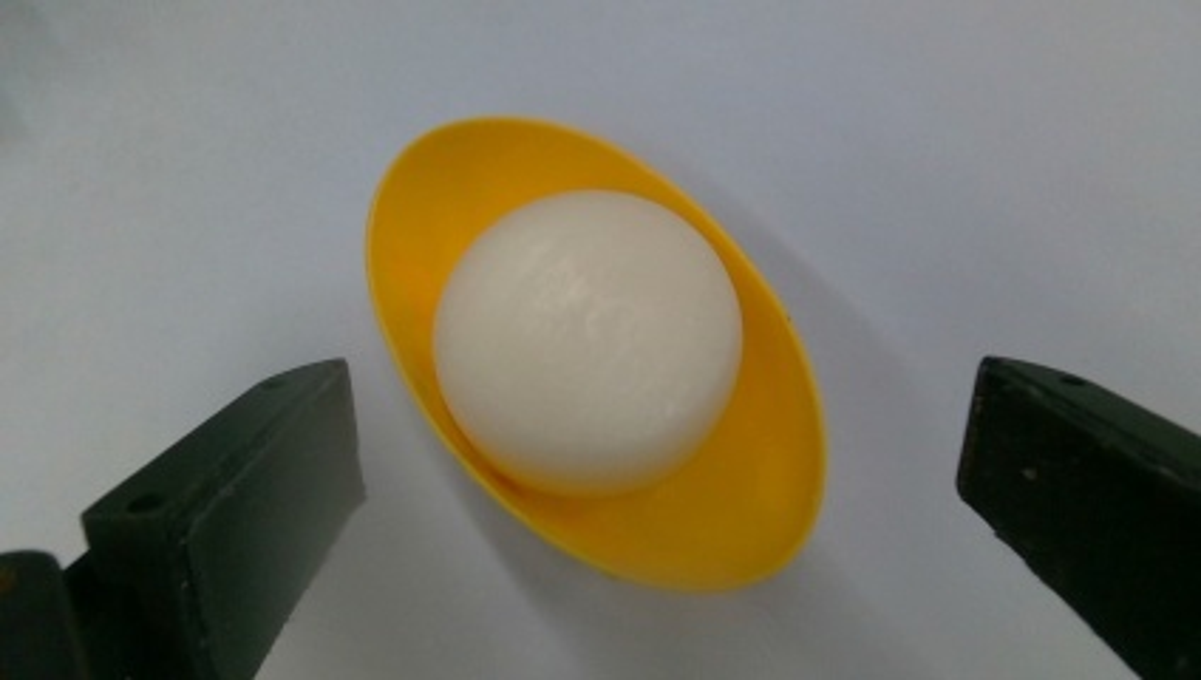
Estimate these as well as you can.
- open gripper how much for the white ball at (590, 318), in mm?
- Around 64mm, I'd say.
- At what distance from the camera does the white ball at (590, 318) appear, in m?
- About 0.12m from the camera.
